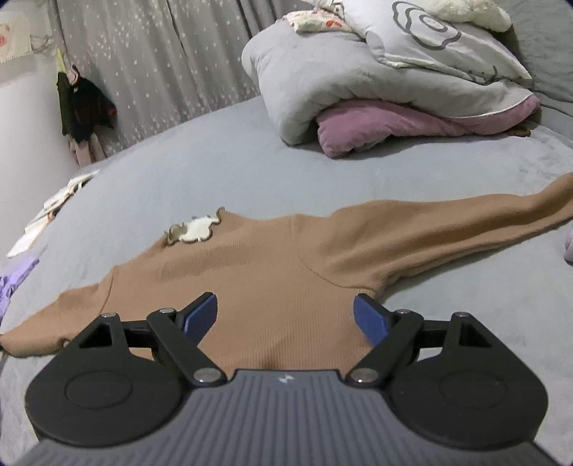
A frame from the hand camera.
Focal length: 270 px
distance camera to pixel <139, 260> (cm)	31
distance camera to pixel <441, 64> (cm)	32
distance camera to pixel <314, 225> (cm)	28
distance camera to pixel <210, 146> (cm)	70
distance camera to pixel <455, 228> (cm)	21
distance camera to pixel <98, 176> (cm)	102
